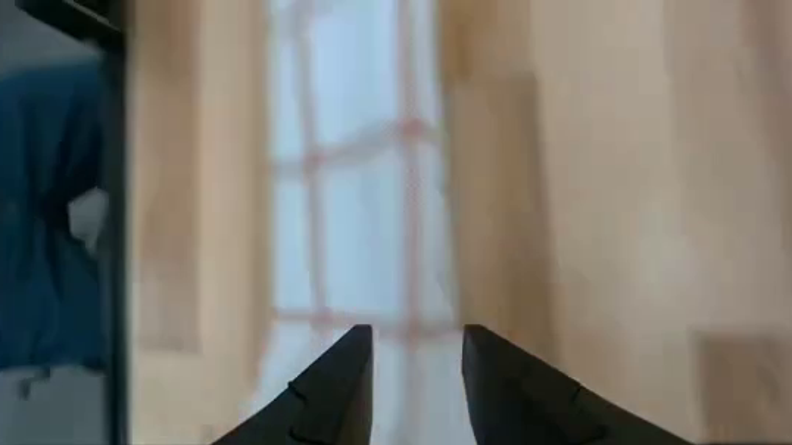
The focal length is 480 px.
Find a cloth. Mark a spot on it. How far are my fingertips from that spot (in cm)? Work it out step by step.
Where the fingertips would meet: pixel (424, 348), depth ≈ 10.9 cm
Cloth: pixel (21, 118), depth ≈ 68.7 cm
Forward = object depth − fingertip depth = 68.7 − 10.9 = 57.8 cm
Right of the fingertips ≈ -53.0 cm
Down from the fingertips ≈ -23.5 cm
Distance = √(forward² + right² + down²) = √(57.8² + (-53.0)² + (-23.5)²) = 81.9 cm
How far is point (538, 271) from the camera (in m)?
0.196
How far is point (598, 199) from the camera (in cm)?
19.1
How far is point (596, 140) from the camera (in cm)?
19.4
